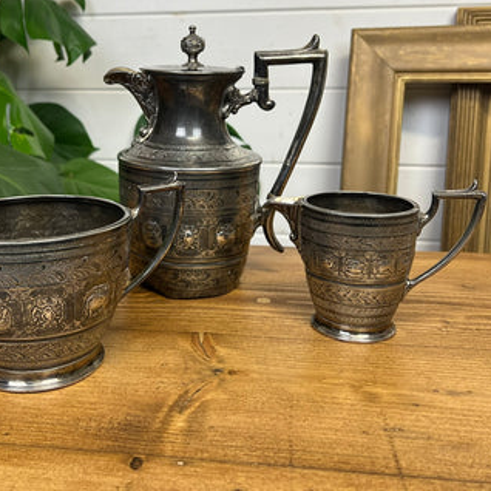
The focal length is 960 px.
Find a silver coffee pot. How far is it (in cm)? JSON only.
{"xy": [203, 162], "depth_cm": 77.6}
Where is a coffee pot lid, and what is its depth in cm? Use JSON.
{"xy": [192, 59], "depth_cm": 80.6}
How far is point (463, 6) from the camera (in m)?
1.18
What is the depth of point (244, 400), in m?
0.67
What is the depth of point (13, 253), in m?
0.64
